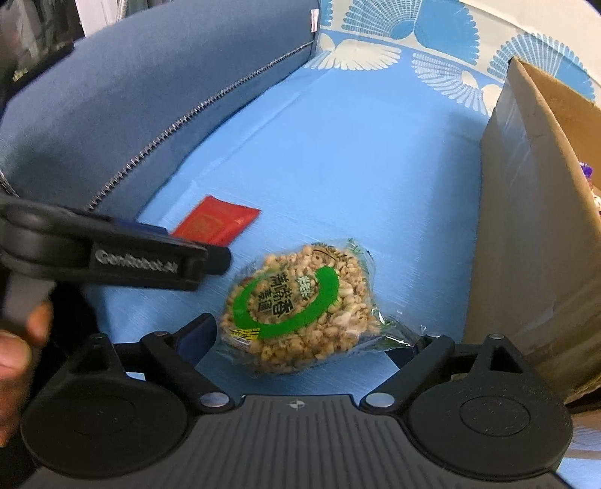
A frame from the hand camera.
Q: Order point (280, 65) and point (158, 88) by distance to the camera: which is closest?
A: point (158, 88)
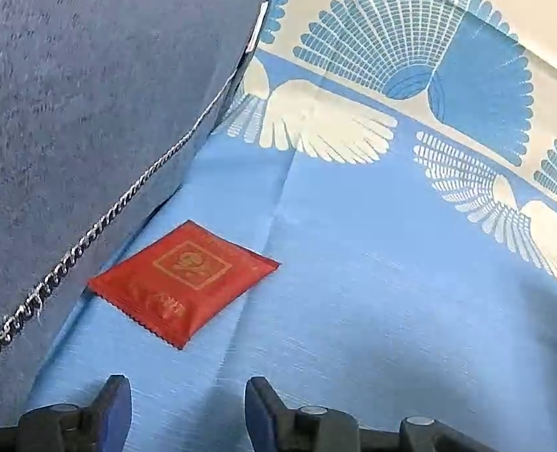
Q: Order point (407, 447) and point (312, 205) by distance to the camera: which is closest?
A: point (407, 447)
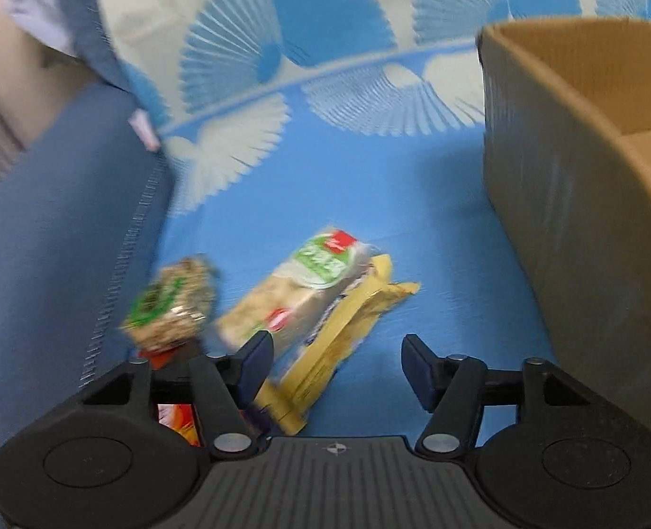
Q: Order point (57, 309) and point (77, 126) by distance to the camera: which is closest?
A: point (57, 309)
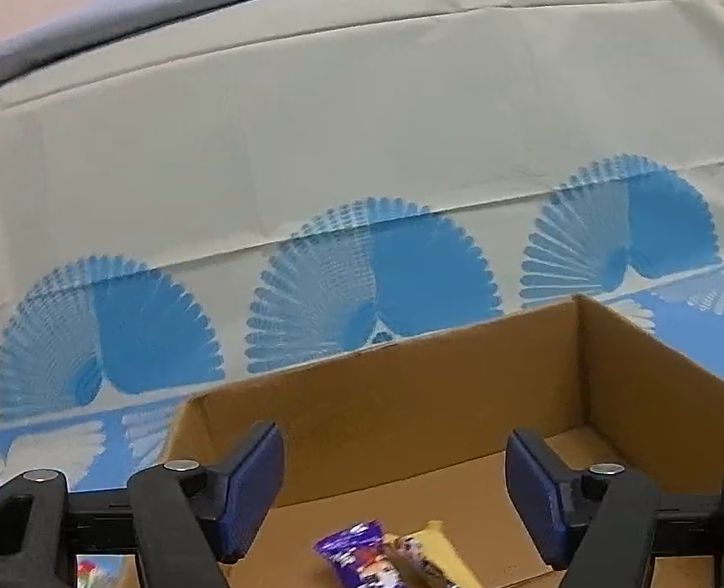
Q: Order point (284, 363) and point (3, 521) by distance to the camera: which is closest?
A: point (3, 521)
